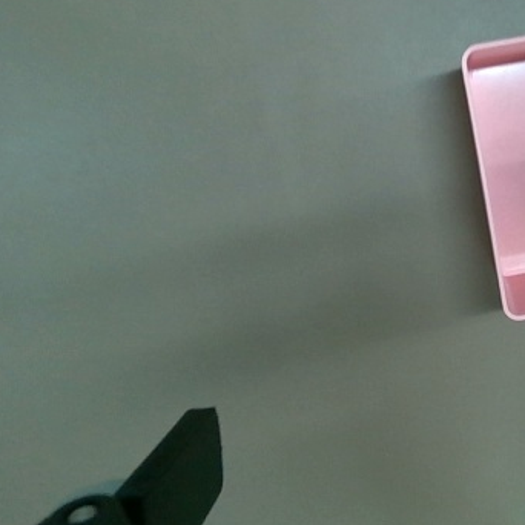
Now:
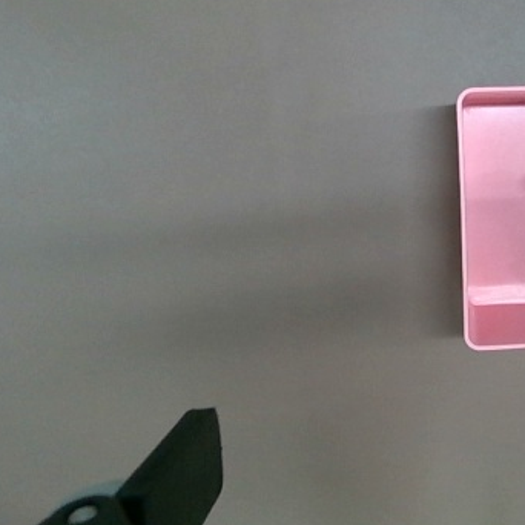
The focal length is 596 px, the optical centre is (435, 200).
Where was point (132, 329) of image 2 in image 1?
[157, 352]
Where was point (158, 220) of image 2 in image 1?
[167, 235]
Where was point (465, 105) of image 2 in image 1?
[470, 66]
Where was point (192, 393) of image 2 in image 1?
[229, 409]
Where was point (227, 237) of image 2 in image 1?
[241, 242]
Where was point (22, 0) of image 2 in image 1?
out of view
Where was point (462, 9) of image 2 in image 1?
out of view
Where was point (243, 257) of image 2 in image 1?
[260, 260]
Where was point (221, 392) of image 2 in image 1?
[257, 405]
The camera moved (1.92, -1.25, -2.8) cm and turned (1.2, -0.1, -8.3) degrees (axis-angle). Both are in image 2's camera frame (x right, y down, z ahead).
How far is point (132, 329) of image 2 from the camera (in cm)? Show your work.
Same point in image 1: (157, 352)
Lens distortion: small
Corrected for the turn = (157, 352) rotated by (-1.2, 0.1, 8.3) degrees = (137, 323)
Parallax in y = 323 - 329 = -6 px, too small to triangulate
Depth by eye ≈ 63.8 cm
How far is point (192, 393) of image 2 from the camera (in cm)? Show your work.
Same point in image 1: (229, 409)
Lens distortion: small
Corrected for the turn = (229, 409) rotated by (-1.2, 0.1, 8.3) degrees = (200, 391)
Parallax in x = 200 - 192 = 8 px, too small to triangulate
Depth by eye ≈ 65.0 cm
